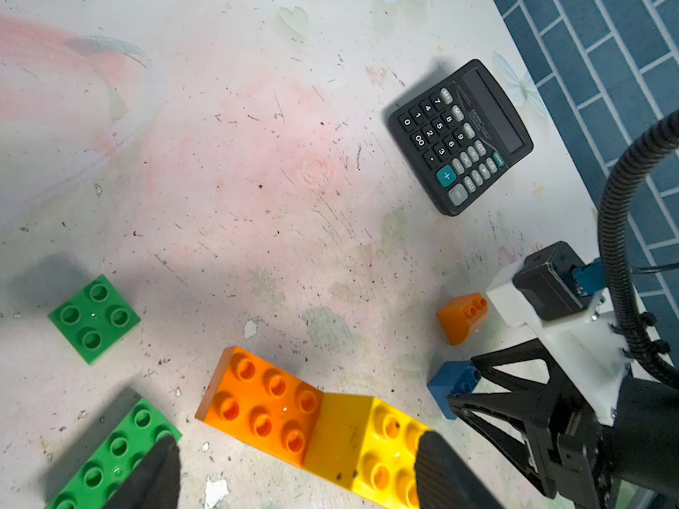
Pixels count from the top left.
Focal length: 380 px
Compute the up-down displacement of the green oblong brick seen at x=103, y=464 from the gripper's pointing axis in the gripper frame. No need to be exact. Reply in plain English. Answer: For the arm to point straight at the green oblong brick seen at x=103, y=464, its up/down shift in the gripper's own frame is 11 cm down.
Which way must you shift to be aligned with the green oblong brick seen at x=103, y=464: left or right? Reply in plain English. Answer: The side of the gripper that the green oblong brick seen at x=103, y=464 is on is the left.
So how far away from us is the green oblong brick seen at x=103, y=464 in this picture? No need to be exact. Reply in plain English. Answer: The estimated depth of the green oblong brick seen at x=103, y=464 from the camera is 20 cm.
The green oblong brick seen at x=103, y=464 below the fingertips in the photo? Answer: Yes.
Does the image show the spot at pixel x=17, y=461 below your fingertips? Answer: Yes.
